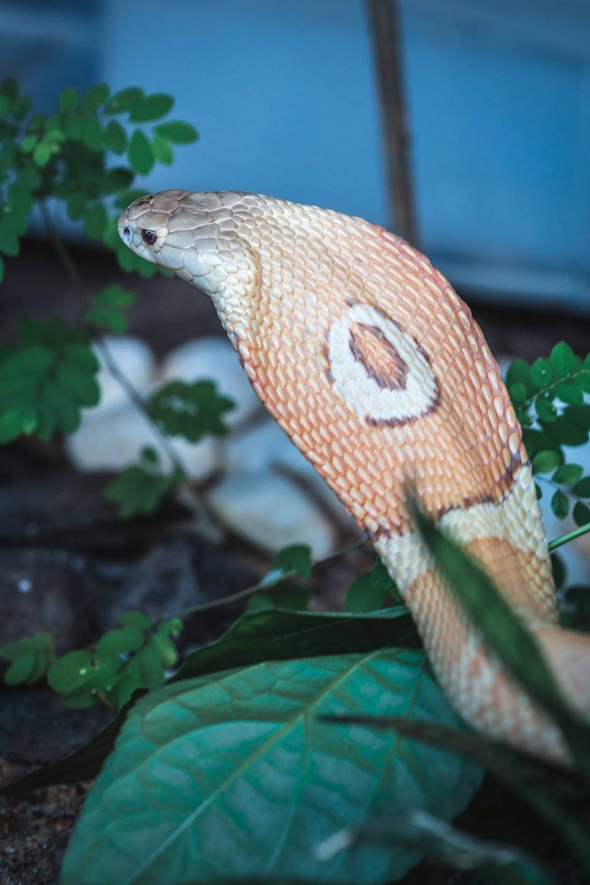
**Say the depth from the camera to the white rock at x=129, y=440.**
0.633 m

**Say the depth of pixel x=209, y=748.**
0.328 m

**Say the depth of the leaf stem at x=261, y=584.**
0.414 m

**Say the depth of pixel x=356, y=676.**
0.345 m

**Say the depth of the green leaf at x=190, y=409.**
0.528 m

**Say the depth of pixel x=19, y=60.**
0.780 m

